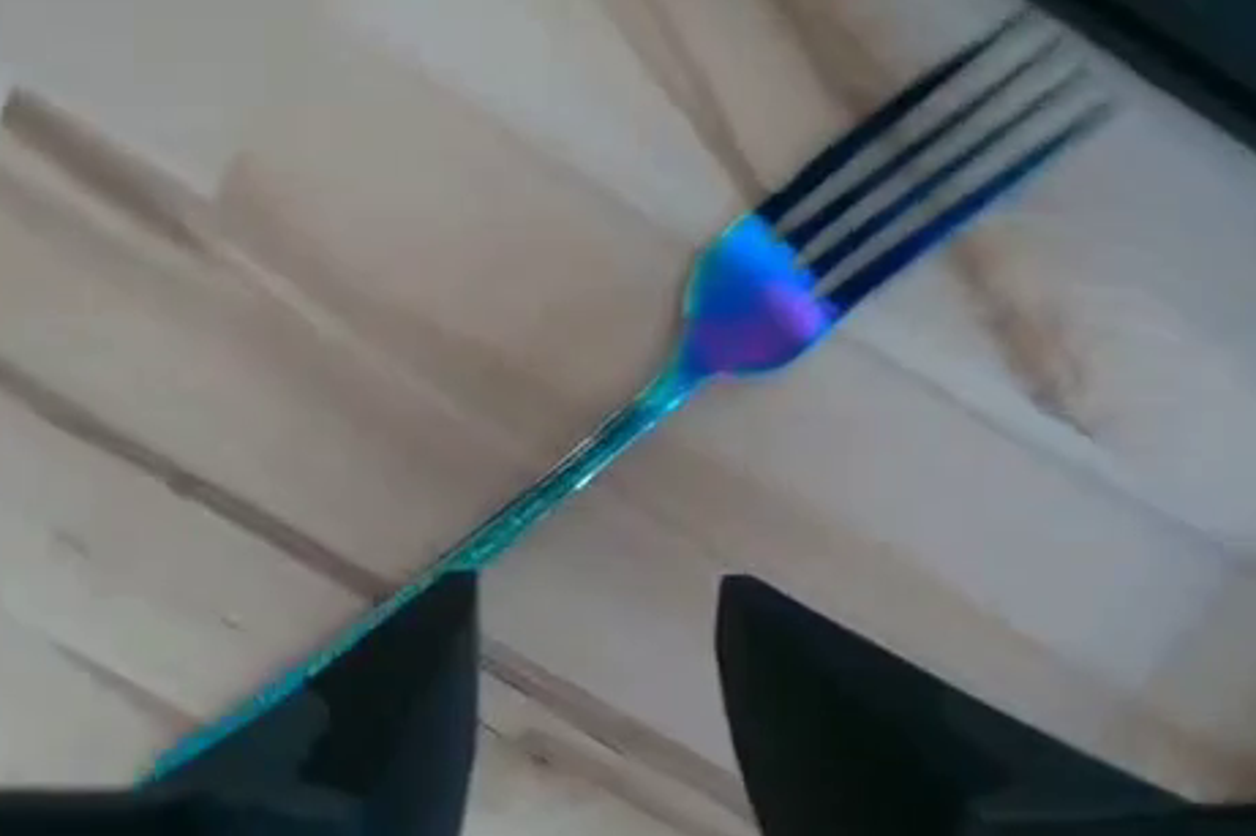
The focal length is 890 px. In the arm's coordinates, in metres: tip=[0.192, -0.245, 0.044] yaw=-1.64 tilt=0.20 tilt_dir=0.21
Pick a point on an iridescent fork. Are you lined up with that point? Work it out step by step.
Iridescent fork: pixel (747, 319)
Where the gripper would land: (596, 513)
Gap right in the picture ≈ 0.026 m
Gap up in the picture ≈ 0.035 m
Picture right, in the arm's axes = (cos(yaw), sin(yaw)) = (cos(-1.64), sin(-1.64)) = (-0.069, -0.998)
Picture up, in the arm's axes = (-sin(yaw), cos(yaw)) = (0.998, -0.069)
Move = gap right × picture right + gap up × picture up = 0.026 × (-0.069, -0.998) + 0.035 × (0.998, -0.069) = (0.033, -0.028) m
New position = tip + move = (0.192, -0.245) + (0.033, -0.028) = (0.225, -0.273) m
Distance to move = √(0.033² + (-0.028)²) = 0.043 m
Lined up (within 0.02 m)? 0.043 ≥ 0.02, so no
